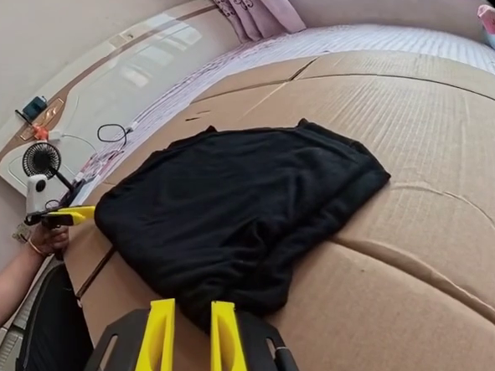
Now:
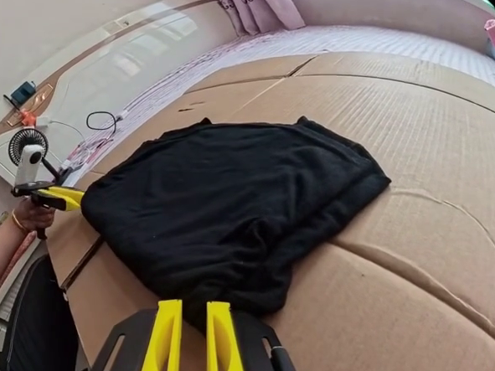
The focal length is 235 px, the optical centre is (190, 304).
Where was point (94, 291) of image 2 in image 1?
[105, 297]
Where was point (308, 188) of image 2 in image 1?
[307, 187]
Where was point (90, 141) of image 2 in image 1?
[101, 154]
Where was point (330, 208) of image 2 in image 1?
[329, 207]
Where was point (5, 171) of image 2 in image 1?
[20, 184]
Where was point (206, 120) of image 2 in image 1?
[211, 128]
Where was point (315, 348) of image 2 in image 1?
[315, 345]
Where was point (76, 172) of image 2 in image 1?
[89, 184]
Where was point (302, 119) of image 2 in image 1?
[303, 121]
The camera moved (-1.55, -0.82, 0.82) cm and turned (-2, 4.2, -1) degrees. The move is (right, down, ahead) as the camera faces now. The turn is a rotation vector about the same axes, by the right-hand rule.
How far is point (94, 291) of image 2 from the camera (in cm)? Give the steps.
Same point in image 1: (105, 297)
Lens distortion: too large to triangulate
Estimated depth ≈ 44.6 cm
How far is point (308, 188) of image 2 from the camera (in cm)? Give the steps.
Same point in image 1: (307, 187)
Lens distortion: too large to triangulate
Estimated depth ≈ 23.5 cm
